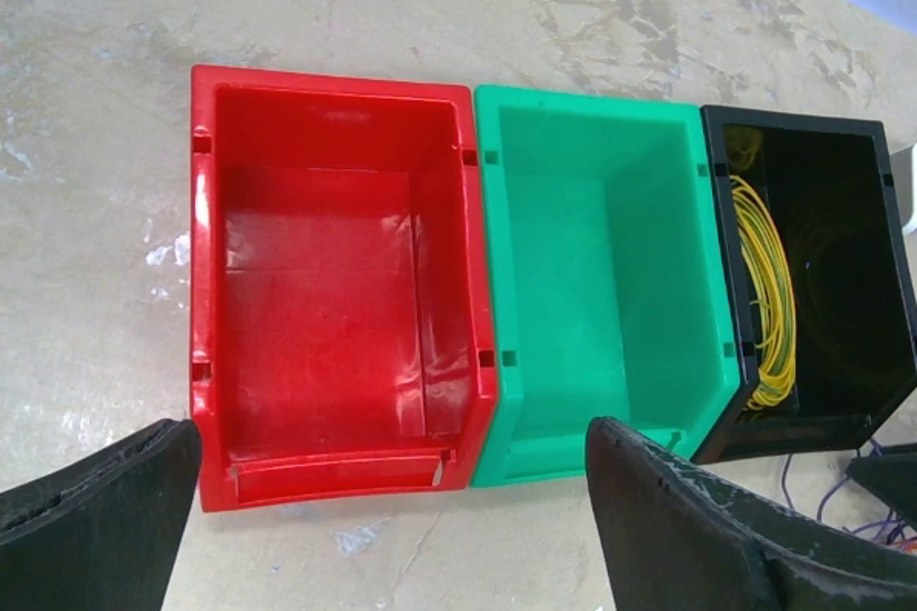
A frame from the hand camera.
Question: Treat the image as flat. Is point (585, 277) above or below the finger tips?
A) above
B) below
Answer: A) above

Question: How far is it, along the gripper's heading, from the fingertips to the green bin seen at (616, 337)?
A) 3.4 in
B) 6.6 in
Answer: B) 6.6 in

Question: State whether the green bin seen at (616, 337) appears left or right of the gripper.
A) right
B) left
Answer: A) right

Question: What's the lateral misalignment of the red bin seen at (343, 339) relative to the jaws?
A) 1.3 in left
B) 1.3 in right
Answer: A) 1.3 in left

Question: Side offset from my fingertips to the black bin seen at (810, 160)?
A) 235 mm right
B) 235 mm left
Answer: A) 235 mm right

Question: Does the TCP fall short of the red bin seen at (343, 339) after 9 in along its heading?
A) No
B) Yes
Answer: A) No

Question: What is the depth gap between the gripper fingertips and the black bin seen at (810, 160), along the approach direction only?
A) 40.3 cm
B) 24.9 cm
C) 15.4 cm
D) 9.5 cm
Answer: B) 24.9 cm

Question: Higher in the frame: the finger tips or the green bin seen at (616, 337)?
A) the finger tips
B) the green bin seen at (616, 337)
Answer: B) the green bin seen at (616, 337)

